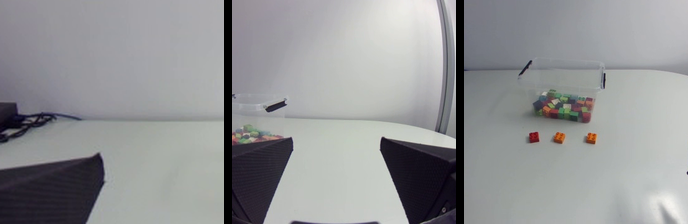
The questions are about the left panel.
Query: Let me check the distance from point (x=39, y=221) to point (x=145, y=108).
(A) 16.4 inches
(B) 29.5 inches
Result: B
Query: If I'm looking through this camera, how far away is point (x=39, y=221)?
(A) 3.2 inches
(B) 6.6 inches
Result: A
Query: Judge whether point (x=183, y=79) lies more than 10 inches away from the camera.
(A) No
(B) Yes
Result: B
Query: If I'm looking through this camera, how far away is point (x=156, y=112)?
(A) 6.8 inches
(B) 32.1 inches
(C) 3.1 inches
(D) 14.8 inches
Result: B
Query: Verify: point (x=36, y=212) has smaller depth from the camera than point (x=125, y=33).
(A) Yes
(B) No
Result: A
